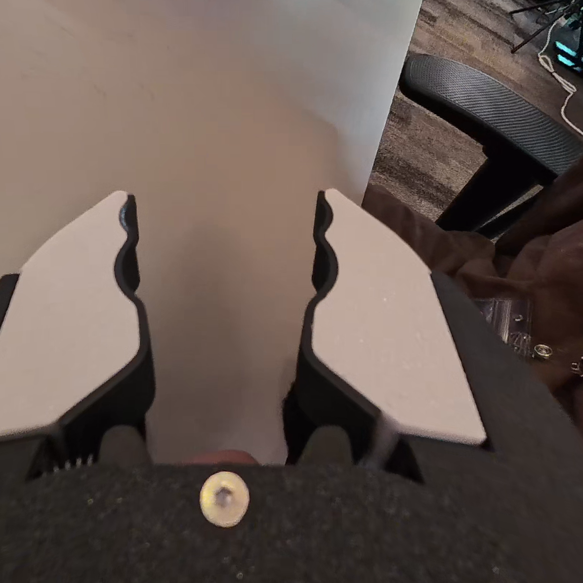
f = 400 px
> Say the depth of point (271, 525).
Approx. 5.3 cm.
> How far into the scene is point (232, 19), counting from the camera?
Approx. 29.8 cm.
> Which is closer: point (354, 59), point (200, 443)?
Point (200, 443).
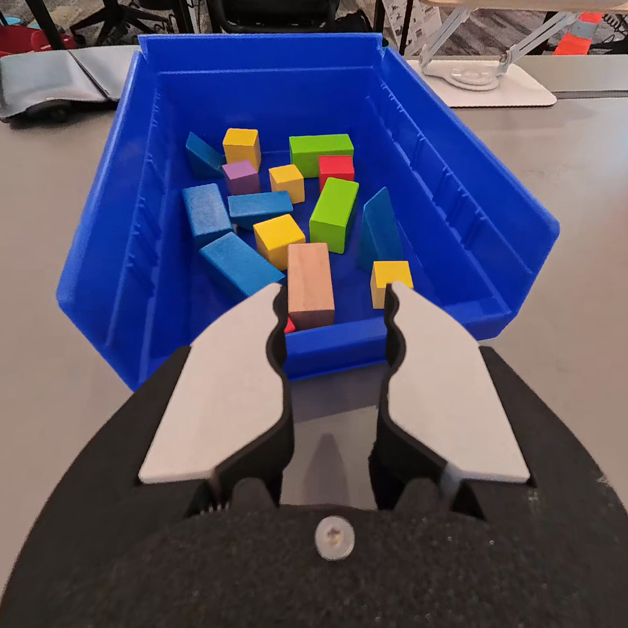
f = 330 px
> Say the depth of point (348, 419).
Approx. 19.9 cm.
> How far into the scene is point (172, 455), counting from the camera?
Approx. 6.7 cm.
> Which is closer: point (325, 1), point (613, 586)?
Point (613, 586).
